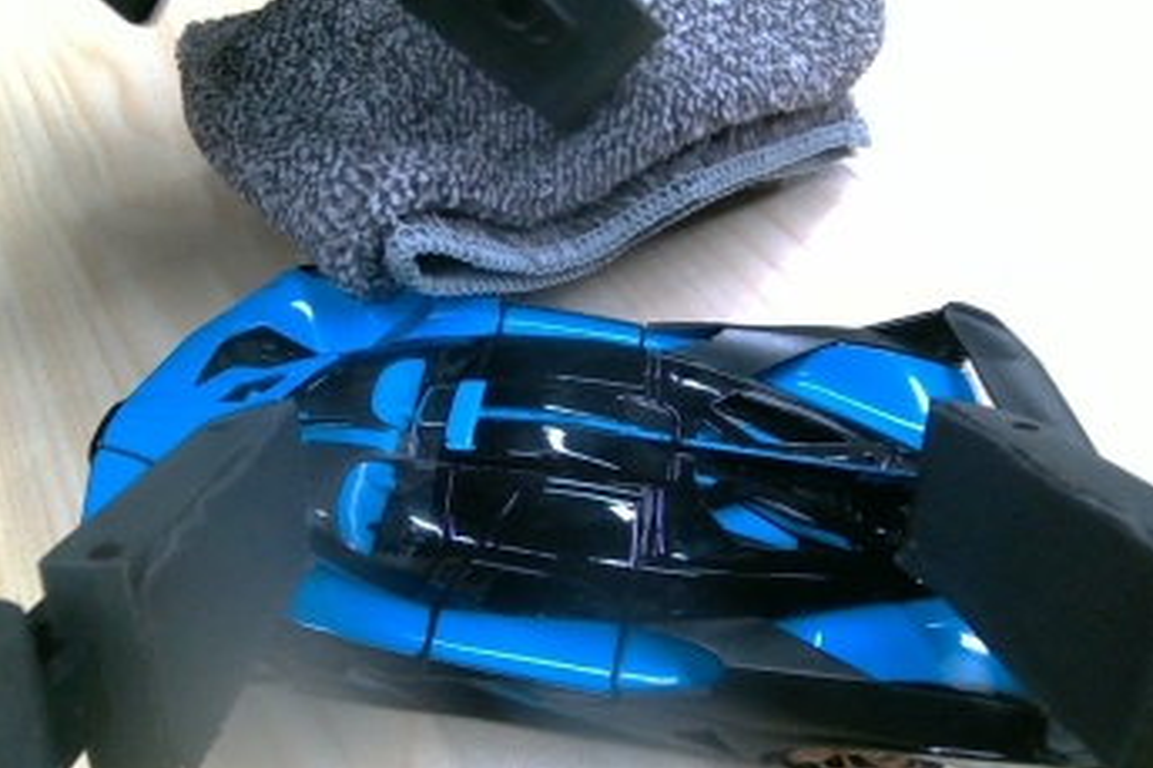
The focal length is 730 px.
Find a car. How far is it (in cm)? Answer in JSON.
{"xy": [608, 491], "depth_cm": 9.9}
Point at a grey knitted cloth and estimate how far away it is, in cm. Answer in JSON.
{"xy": [427, 189], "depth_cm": 12.3}
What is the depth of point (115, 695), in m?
0.06
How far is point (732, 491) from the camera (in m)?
0.10
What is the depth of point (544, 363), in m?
0.11
